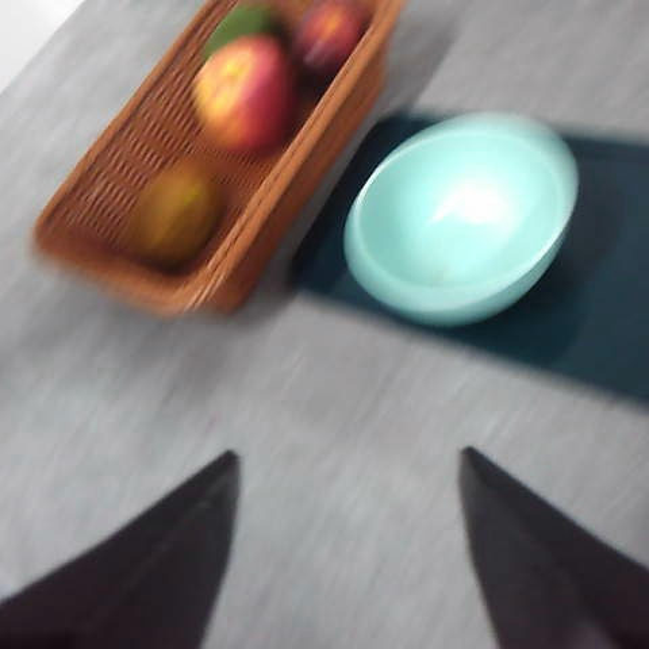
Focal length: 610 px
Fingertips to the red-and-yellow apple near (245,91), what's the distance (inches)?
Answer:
roughly 14.8 inches
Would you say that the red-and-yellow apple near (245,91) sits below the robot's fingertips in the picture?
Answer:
No.
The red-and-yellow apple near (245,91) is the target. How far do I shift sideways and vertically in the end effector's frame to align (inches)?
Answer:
Move the gripper 2.8 inches left and 2.7 inches up.
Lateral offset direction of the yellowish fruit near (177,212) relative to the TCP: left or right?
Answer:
Confirmed: left.
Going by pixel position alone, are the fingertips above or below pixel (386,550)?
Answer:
In the image, the fingertips are above pixel (386,550).
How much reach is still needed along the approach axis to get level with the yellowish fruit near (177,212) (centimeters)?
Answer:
I'd say 32.6 centimeters.
